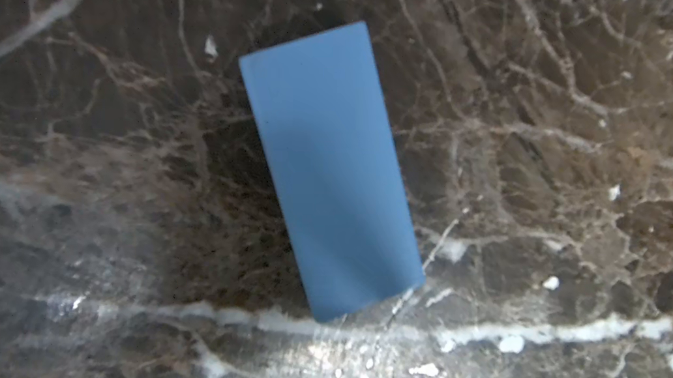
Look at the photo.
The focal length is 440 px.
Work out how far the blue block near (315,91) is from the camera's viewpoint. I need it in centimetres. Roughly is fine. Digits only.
10
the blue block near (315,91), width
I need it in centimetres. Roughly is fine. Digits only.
3
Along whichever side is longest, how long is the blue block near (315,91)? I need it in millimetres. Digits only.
60
